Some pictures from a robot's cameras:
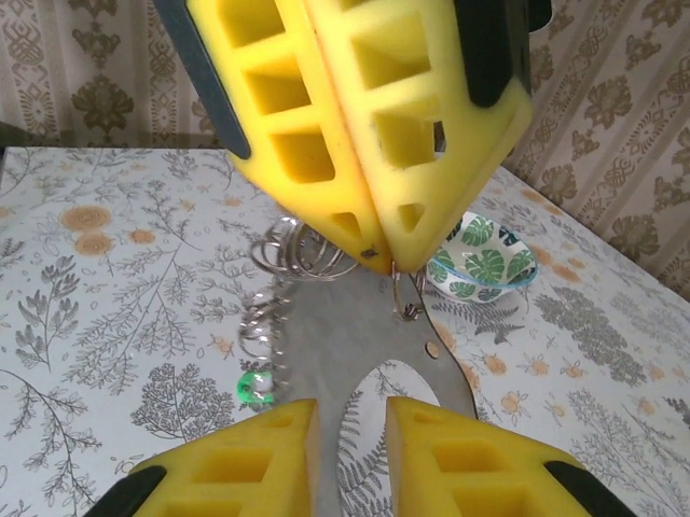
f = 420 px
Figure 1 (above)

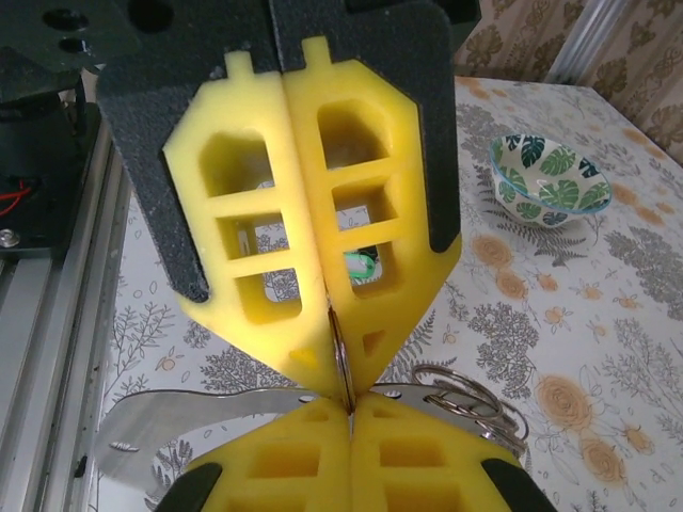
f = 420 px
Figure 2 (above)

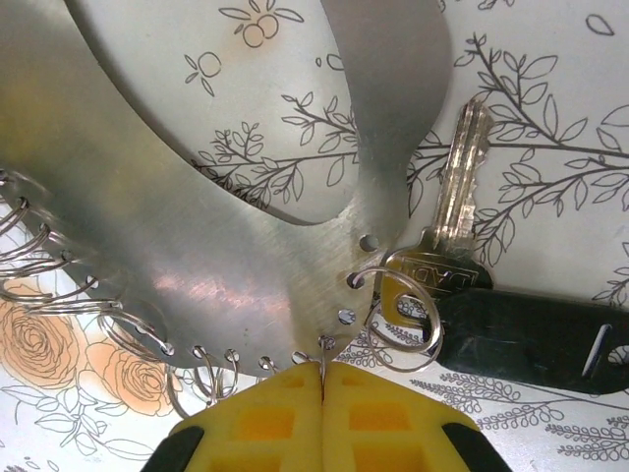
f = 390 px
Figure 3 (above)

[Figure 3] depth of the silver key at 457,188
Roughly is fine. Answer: Somewhere near 84 millimetres.
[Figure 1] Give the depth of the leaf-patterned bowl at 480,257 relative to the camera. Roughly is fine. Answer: Approximately 446 millimetres.
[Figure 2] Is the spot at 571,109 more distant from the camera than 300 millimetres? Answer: yes
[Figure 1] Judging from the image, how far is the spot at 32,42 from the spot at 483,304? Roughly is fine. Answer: That's roughly 562 millimetres.
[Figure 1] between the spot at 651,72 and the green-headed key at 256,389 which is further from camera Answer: I'd go with the spot at 651,72.
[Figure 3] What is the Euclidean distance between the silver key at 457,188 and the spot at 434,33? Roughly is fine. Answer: Close to 32 millimetres.
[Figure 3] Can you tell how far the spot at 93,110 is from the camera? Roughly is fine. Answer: About 98 millimetres.
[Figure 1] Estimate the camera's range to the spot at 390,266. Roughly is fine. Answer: About 80 millimetres from the camera.
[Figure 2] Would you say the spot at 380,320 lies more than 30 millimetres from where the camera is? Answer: yes
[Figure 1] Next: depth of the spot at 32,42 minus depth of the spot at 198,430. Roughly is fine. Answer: Around 204 millimetres deeper.
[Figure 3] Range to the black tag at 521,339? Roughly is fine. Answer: Close to 86 millimetres.
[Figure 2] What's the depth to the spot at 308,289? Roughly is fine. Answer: Around 73 millimetres.
